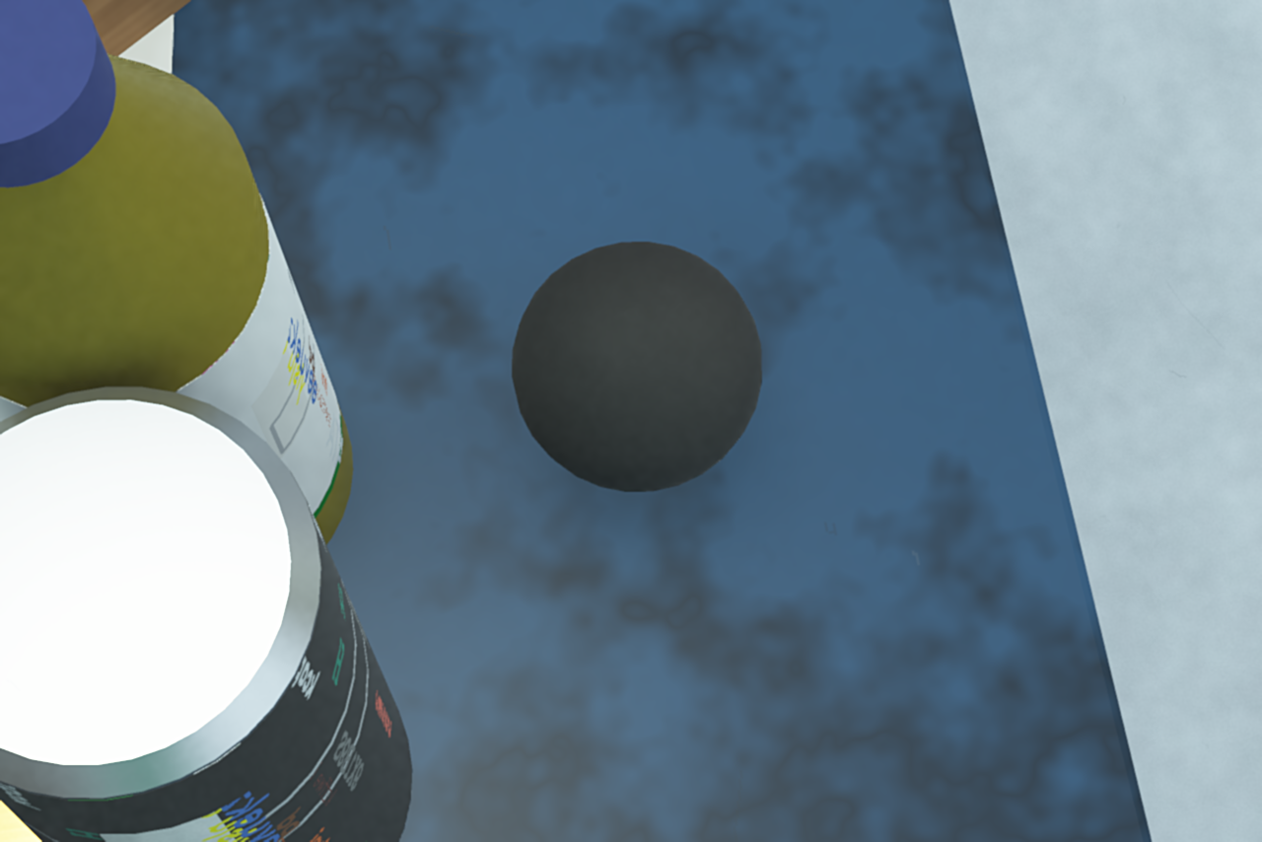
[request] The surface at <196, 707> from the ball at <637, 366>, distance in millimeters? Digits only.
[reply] 131
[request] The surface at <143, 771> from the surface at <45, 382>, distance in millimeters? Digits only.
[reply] 70
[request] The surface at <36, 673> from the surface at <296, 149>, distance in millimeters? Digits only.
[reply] 196
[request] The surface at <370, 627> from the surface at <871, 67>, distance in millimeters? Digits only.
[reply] 159
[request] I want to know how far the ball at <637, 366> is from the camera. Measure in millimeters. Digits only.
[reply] 507
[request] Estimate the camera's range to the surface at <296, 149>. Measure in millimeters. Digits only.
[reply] 581
